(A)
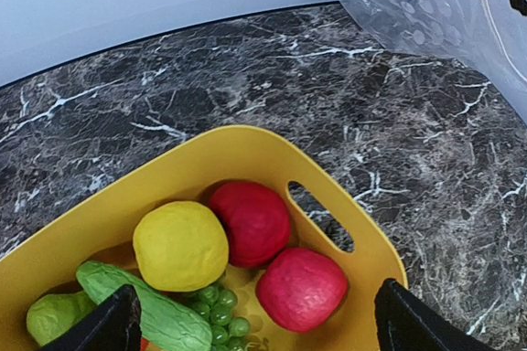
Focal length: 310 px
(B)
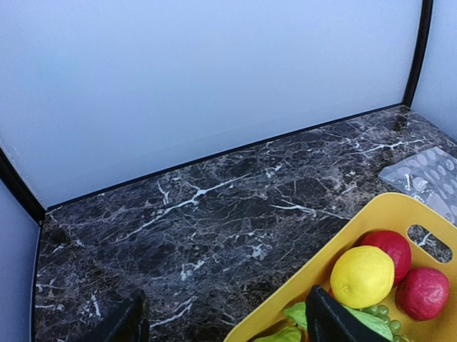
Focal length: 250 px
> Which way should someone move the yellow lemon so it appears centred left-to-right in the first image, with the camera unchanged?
right
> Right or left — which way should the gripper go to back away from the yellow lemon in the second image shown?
left
